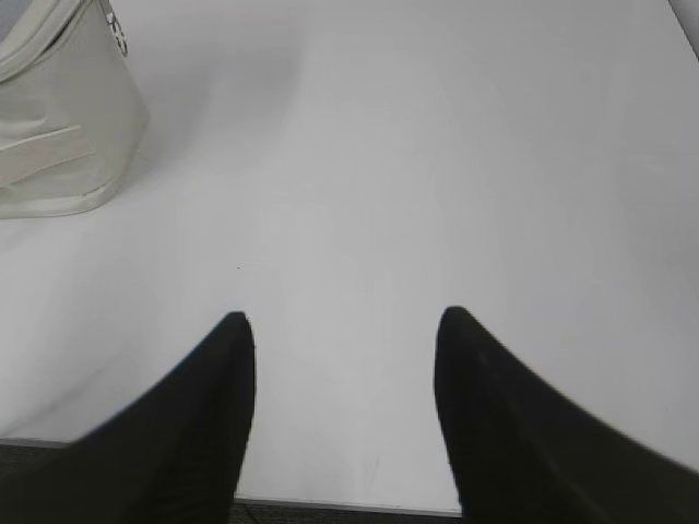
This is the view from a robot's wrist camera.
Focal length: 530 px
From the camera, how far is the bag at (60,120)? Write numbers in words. thirty-four centimetres
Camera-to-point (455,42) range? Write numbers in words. fifty-four centimetres
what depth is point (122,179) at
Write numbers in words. forty-three centimetres
